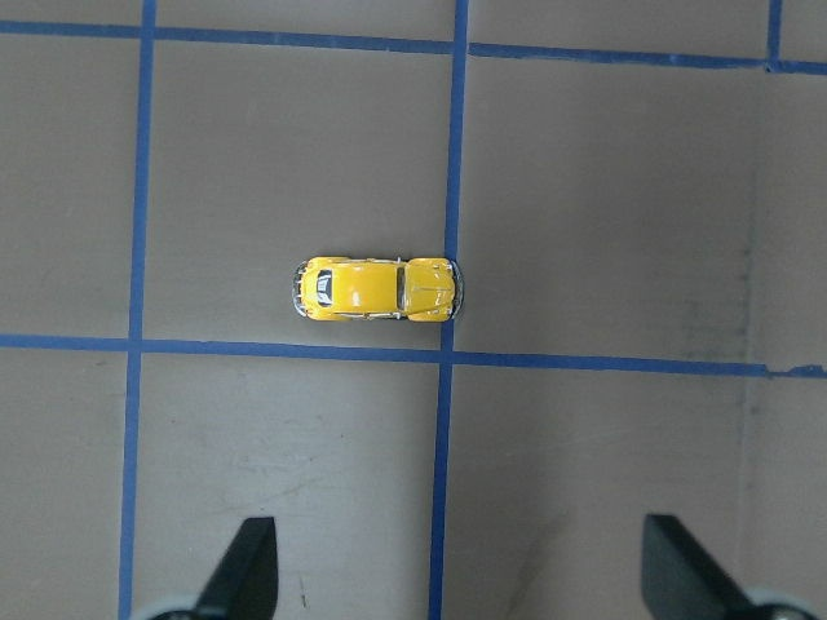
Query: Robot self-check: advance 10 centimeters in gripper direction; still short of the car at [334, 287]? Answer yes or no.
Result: yes
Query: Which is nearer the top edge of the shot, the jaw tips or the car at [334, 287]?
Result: the car at [334, 287]
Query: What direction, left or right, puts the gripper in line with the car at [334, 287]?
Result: left
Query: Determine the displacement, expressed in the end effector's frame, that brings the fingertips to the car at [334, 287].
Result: 7.2 centimeters left, 4.7 centimeters up and 27.3 centimeters forward
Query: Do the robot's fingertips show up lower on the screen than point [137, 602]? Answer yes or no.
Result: no
